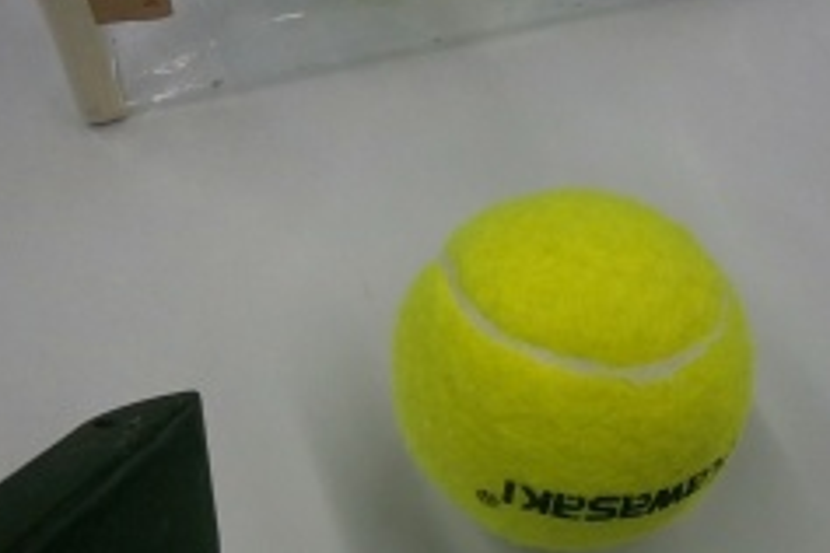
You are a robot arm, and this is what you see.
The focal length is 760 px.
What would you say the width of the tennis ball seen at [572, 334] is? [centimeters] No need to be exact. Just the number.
6
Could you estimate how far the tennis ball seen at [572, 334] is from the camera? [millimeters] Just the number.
114
